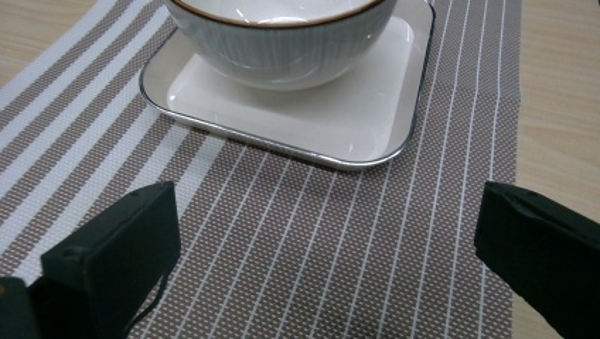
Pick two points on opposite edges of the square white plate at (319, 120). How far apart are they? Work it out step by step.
Actual span: about 14.4 cm
Opposite edges: (166, 115), (421, 79)
Span in the image = sqrt((421 - 166)^2 + (115 - 79)^2) = 258 px
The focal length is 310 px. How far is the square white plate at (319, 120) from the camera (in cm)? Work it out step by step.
Distance = focal length * actual span / span in the image = 310 * 14.4 / 258 = 17.3 cm
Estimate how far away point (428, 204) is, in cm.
15.2
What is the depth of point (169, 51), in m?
0.19
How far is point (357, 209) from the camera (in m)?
0.15
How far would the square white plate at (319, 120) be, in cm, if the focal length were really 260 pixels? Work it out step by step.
Distance = focal length * actual span / span in the image = 260 * 14.4 / 258 = 14.5 cm
